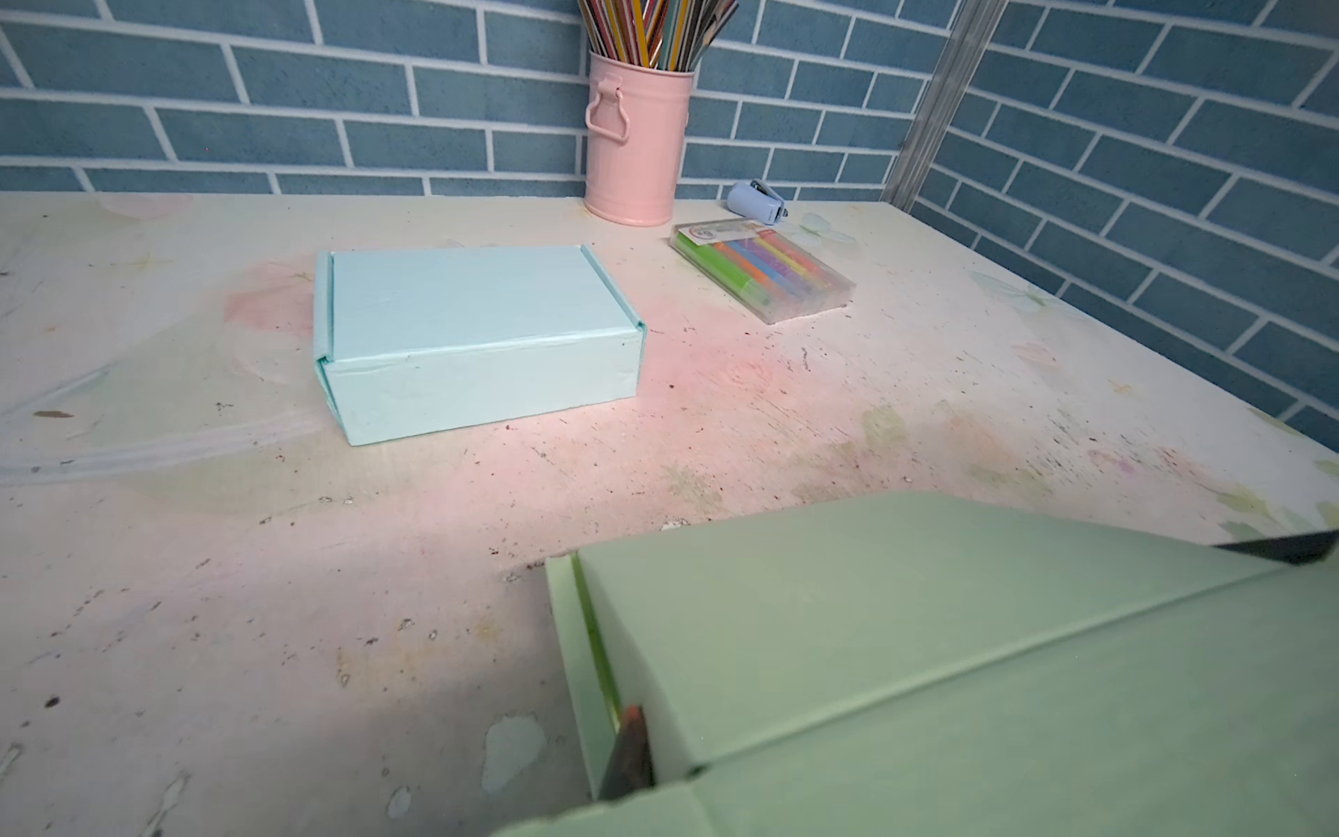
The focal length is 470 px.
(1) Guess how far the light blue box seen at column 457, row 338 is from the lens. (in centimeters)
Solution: 22 centimetres
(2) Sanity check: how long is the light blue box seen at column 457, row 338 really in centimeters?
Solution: 15 centimetres
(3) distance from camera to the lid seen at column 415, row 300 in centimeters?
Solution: 24 centimetres
